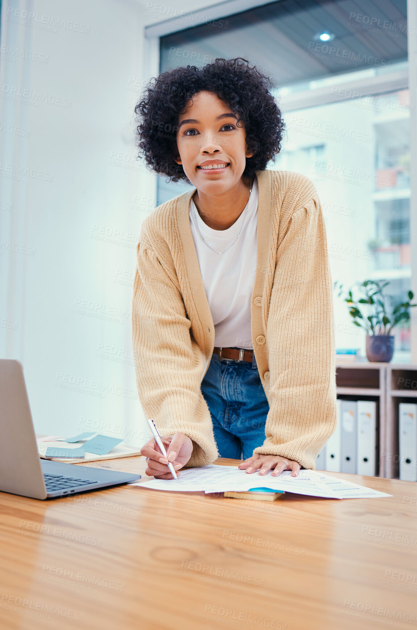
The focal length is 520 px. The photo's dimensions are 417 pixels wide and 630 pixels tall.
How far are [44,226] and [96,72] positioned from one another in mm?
1112

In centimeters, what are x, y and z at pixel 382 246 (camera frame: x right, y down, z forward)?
(103, -41, 311)

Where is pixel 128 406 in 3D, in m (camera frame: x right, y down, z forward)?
(-0.53, 0.61, 3.48)

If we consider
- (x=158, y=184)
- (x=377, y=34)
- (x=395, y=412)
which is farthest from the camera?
(x=158, y=184)

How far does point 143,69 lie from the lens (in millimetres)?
3732

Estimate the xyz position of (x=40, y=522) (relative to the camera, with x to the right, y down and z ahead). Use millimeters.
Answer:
(-215, 266, 669)

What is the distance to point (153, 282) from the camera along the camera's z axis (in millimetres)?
1332

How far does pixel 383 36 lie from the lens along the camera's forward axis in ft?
10.1

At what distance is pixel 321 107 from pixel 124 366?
2103 millimetres

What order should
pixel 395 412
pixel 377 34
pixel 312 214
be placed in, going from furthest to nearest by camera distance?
1. pixel 377 34
2. pixel 395 412
3. pixel 312 214

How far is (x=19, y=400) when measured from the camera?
28.5 inches

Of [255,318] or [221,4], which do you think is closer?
[255,318]

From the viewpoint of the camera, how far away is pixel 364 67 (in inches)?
125

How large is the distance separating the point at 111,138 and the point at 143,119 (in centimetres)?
197

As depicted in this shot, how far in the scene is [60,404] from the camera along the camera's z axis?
291cm

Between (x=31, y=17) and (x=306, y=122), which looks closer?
(x=31, y=17)

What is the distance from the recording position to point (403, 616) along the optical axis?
43cm

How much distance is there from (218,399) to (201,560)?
0.90 metres

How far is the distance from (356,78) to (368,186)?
2.23ft

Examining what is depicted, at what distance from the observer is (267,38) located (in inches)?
134

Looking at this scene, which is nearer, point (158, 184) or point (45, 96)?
point (45, 96)

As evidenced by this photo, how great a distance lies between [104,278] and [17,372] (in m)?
2.63

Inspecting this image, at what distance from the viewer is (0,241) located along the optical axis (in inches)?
107
